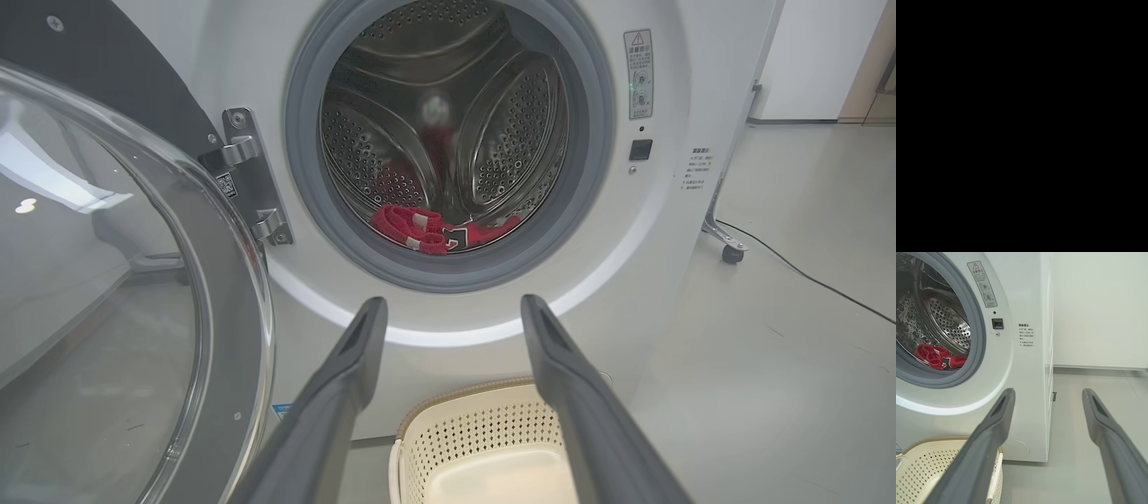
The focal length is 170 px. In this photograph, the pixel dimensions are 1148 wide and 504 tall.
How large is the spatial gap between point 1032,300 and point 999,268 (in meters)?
0.07

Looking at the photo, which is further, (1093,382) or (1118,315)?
(1093,382)

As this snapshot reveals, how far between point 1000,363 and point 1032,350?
82 mm

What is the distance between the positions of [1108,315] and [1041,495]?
2.575 ft

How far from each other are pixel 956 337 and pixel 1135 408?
32.11 inches

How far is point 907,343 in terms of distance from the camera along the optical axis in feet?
1.69

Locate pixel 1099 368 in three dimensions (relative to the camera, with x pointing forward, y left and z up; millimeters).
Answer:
(947, -446, 53)

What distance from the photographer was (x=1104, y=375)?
0.96m

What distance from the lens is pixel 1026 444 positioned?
0.47m

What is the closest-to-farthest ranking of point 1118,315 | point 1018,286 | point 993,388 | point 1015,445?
point 1018,286
point 993,388
point 1015,445
point 1118,315

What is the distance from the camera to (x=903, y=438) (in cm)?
55.7

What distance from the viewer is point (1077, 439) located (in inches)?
23.47

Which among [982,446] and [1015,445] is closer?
[982,446]

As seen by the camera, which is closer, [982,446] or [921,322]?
[982,446]

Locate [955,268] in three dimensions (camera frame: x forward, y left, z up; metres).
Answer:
(0.299, 0.111, 0.185)

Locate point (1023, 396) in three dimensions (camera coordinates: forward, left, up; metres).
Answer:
(0.388, -0.005, -0.040)

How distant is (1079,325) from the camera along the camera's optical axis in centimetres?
83.9

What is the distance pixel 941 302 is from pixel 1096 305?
0.66m

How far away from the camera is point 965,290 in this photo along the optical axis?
30.8cm

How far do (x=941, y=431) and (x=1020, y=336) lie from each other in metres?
0.36

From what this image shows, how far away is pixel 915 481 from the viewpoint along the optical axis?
0.48 metres

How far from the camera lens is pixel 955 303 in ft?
2.05

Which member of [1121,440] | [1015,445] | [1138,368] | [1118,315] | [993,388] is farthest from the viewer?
[1138,368]
